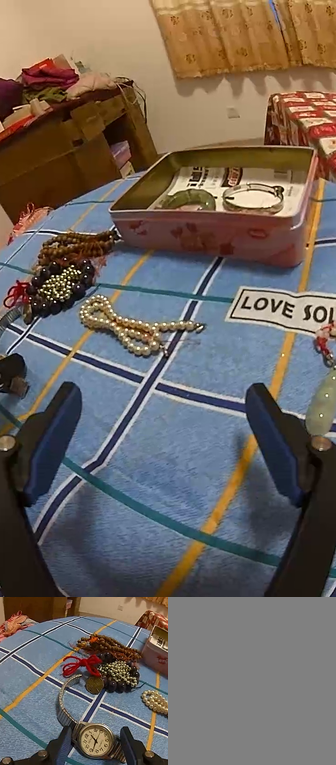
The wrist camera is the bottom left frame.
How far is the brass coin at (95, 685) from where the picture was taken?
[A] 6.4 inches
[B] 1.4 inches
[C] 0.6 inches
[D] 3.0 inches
[A] 6.4 inches
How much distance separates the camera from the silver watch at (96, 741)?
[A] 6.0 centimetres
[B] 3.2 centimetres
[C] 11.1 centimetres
[C] 11.1 centimetres
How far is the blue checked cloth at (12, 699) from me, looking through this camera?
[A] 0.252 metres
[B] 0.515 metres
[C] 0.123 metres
[C] 0.123 metres
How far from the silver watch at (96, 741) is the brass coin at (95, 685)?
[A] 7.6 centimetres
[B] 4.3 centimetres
[A] 7.6 centimetres
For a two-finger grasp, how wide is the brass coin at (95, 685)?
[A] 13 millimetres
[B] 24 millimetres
[B] 24 millimetres
